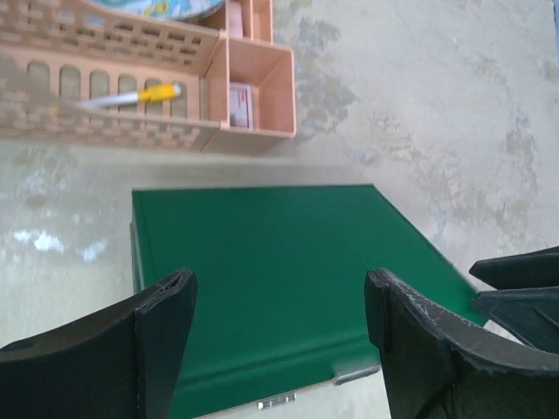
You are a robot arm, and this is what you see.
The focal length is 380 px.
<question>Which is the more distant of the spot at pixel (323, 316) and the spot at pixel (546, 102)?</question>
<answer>the spot at pixel (546, 102)</answer>
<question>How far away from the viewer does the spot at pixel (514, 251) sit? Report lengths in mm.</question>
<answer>577 mm</answer>
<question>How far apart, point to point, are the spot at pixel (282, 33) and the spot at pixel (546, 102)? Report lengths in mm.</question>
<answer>528 mm</answer>
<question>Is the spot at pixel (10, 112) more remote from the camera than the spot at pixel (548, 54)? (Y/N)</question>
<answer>N</answer>
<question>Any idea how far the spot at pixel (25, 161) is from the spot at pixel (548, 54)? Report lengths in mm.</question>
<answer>842 mm</answer>
